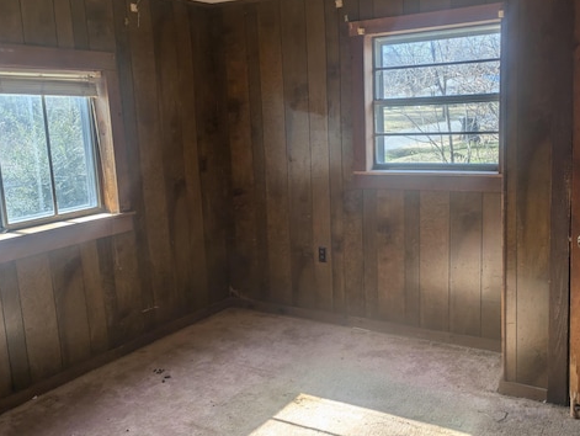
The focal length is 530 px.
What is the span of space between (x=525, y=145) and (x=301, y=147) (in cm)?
162

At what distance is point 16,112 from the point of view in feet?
9.43

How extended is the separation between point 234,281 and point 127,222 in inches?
45.8

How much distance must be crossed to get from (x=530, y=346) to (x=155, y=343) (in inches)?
92.1

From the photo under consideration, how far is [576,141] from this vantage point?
2340 mm

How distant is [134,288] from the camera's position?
3.53 metres

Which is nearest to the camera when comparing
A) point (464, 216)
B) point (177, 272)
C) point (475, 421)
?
point (475, 421)

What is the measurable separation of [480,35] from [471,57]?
0.44ft

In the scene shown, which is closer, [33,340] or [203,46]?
[33,340]

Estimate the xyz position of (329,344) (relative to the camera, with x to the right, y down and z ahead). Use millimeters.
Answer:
(261, 826, 3507)

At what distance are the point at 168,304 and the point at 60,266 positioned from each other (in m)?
0.91

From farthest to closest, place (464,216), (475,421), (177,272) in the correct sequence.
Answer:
(177,272) > (464,216) > (475,421)

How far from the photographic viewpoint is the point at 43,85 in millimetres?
2927

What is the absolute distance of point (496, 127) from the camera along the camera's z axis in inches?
122

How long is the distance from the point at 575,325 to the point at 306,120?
82.9 inches

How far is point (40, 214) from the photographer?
120 inches

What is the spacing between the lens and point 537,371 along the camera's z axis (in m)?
2.69

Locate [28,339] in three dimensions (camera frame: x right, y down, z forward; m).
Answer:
(-1.41, 0.65, 2.96)

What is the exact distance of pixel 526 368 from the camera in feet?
8.92

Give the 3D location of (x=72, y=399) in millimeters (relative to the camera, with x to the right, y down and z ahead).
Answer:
(-1173, 978, 2955)

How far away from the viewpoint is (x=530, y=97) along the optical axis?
2.51 meters

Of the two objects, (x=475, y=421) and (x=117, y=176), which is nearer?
(x=475, y=421)

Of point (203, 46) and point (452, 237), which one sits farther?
point (203, 46)
